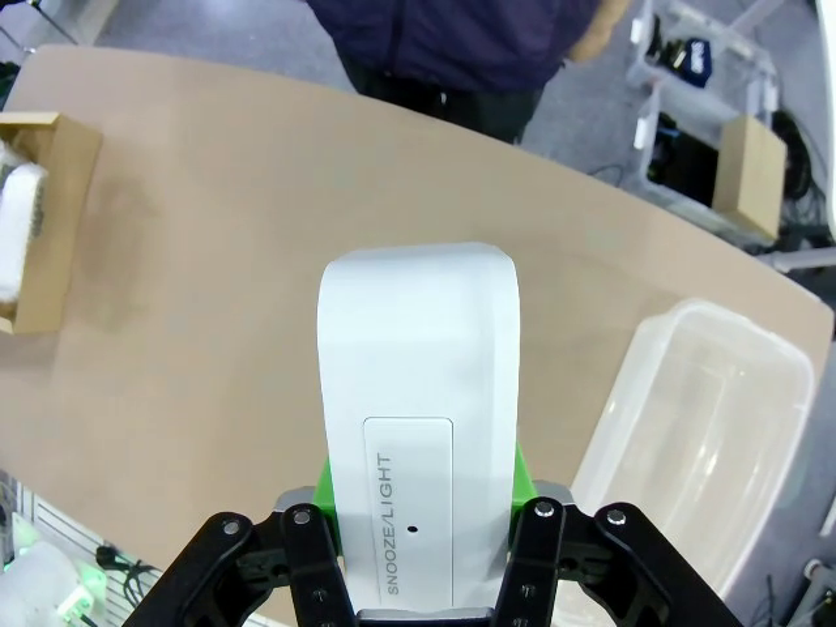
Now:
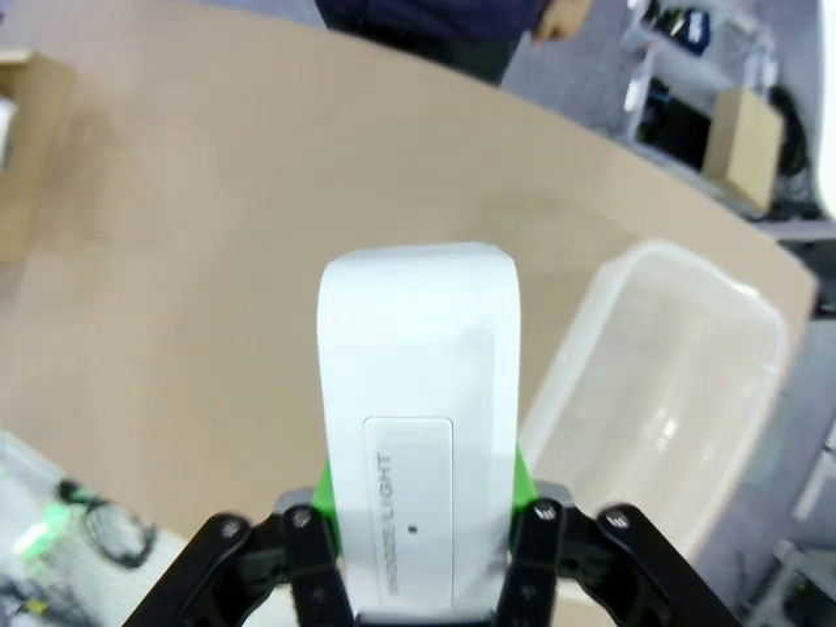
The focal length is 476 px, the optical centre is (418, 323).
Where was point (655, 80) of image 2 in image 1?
[662, 115]
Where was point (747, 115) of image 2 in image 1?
[753, 143]
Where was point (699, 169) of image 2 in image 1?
[709, 203]
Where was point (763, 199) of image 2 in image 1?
[773, 228]
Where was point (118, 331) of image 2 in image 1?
[163, 403]
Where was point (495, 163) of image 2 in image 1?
[537, 229]
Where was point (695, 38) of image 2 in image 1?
[698, 69]
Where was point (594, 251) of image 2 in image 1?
[634, 308]
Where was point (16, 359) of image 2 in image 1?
[52, 429]
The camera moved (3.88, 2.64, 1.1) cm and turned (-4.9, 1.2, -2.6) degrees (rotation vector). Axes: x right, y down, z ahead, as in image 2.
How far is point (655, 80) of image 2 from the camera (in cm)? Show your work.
In image 1: (662, 115)
Lens distortion: too large to triangulate
Estimated depth ≈ 118.5 cm
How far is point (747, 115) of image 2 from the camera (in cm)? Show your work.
In image 1: (753, 143)
Lens distortion: too large to triangulate
Estimated depth ≈ 105.8 cm
